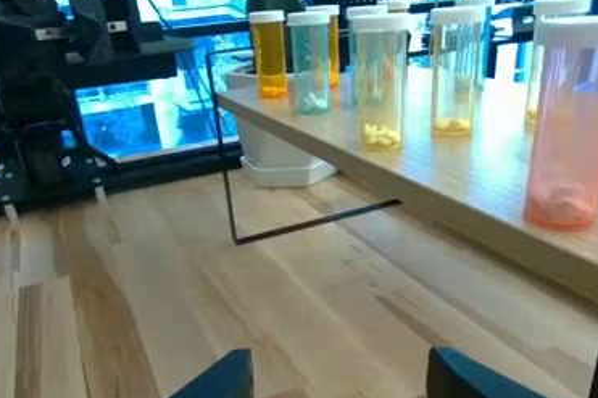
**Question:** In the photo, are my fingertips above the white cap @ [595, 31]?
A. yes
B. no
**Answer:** B

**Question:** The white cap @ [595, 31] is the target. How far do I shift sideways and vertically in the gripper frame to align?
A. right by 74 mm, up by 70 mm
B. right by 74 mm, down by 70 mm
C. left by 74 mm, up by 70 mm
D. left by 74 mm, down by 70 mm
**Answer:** A

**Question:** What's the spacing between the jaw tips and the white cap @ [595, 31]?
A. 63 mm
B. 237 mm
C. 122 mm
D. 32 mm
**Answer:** C

